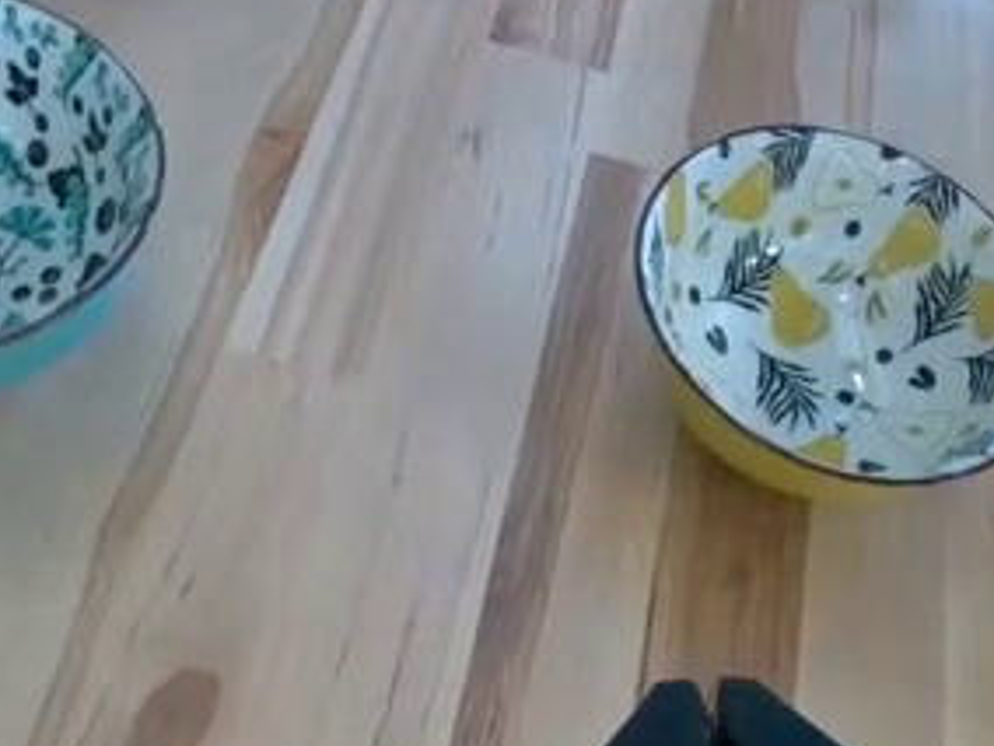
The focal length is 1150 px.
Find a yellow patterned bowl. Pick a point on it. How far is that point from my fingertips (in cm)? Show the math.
Where the fingertips would meet: pixel (724, 731), depth ≈ 10.9 cm
Yellow patterned bowl: pixel (838, 306), depth ≈ 35.8 cm
Ahead = object depth - fingertip depth = 35.8 - 10.9 = 24.9 cm
Right of the fingertips ≈ 5.9 cm
Down from the fingertips ≈ -9.0 cm
Straight-line distance = √(ahead² + right² + down²) = √(24.9² + 5.9² + (-9.0)²) = 27.1 cm
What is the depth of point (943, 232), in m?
0.34
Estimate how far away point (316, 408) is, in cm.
32.0
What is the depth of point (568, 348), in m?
0.35
